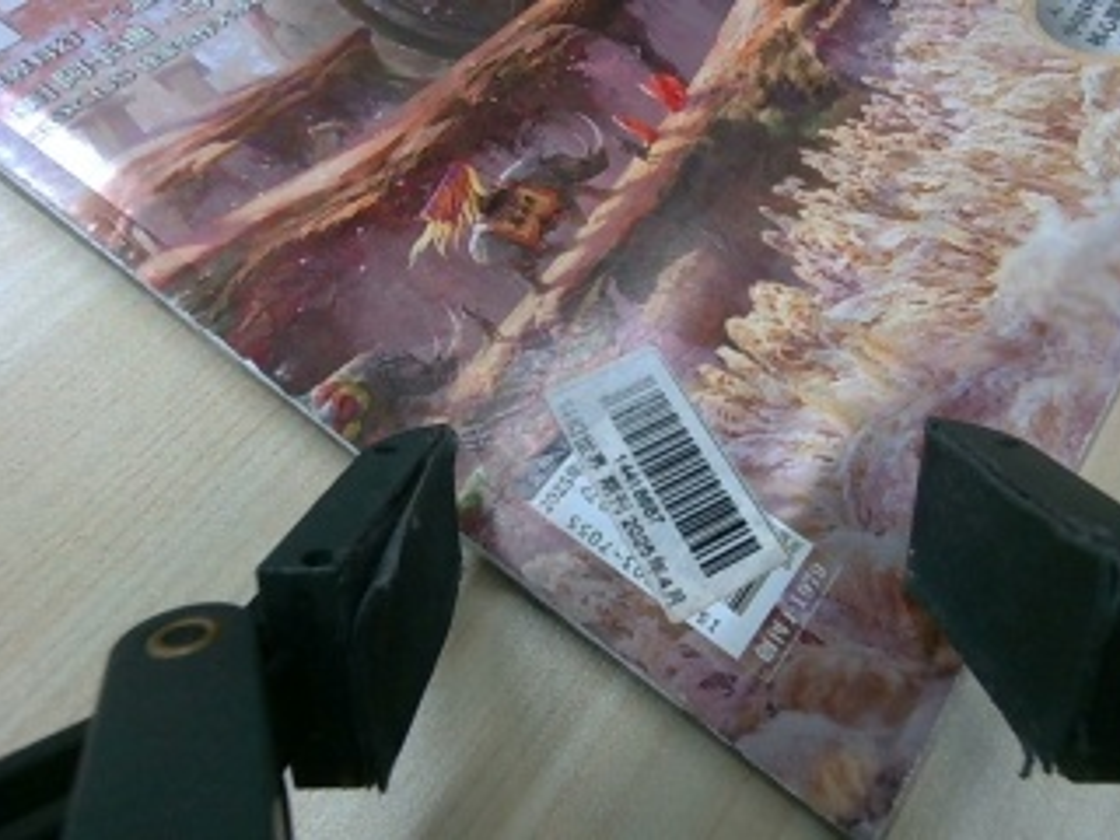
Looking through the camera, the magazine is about 5 in away.
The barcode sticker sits 5 in from the camera.
